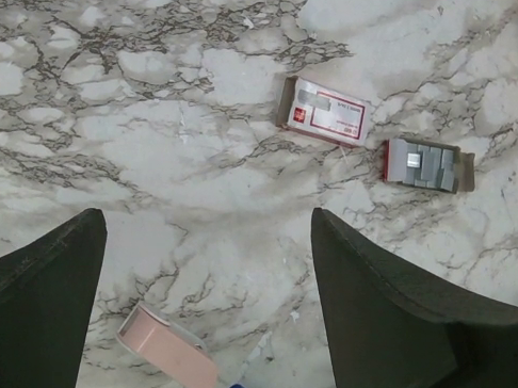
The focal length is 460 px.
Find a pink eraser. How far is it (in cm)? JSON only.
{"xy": [165, 348], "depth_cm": 28.2}
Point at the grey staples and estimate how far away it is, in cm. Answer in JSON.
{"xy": [426, 166], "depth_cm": 38.1}
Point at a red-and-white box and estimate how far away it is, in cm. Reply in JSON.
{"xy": [321, 112], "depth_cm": 34.3}
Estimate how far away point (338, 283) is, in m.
0.111
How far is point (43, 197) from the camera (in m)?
0.292
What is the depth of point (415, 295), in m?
0.079
